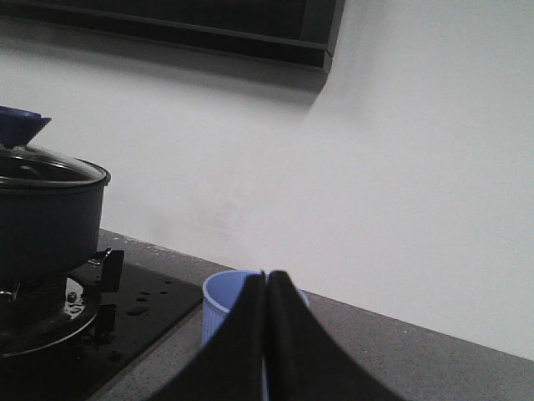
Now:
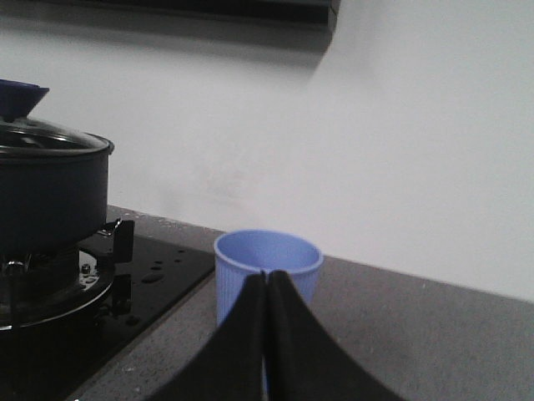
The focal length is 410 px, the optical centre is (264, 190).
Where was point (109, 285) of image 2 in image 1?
[94, 315]
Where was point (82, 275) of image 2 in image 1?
[67, 304]
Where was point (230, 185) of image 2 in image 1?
[221, 216]
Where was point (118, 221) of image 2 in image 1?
[108, 251]
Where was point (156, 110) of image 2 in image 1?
[154, 138]
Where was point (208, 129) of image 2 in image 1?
[203, 160]
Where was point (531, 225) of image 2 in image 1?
[511, 278]
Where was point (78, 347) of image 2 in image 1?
[59, 382]
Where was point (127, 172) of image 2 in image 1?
[119, 196]
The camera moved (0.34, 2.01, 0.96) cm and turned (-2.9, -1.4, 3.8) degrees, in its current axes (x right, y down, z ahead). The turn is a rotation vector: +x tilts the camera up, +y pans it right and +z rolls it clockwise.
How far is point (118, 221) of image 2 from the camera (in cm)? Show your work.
Match in image 1: (108, 251)
Lens distortion: small
With the camera's turn undone = (108, 251) rotated by (2.9, 1.4, -3.8) degrees = (124, 239)
Shift in y = 239 − 221 = 18 px
Pixels from centre = 239 − 190 = 49 px
Depth = (focal length × move down − pixels from centre × move ahead) / shift = (410 × 2.01 − 49 × 0.96) / 18 = (824.1 − 47.04) / 18 = 777.06 / 18 = 43.2 cm
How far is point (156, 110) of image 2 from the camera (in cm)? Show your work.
Match in image 1: (154, 138)
Lens distortion: small
With the camera's turn undone = (154, 138) rotated by (2.9, 1.4, -3.8) degrees = (160, 124)
Shift in y = 124 − 110 = 14 px
Pixels from centre = 124 − 190 = -66 px
Depth = (focal length × move down − pixels from centre × move ahead) / shift = (410 × 2.01 − (-66) × 0.96) / 14 = (824.1 − (-63.36)) / 14 = 887.46 / 14 = 63.4 cm
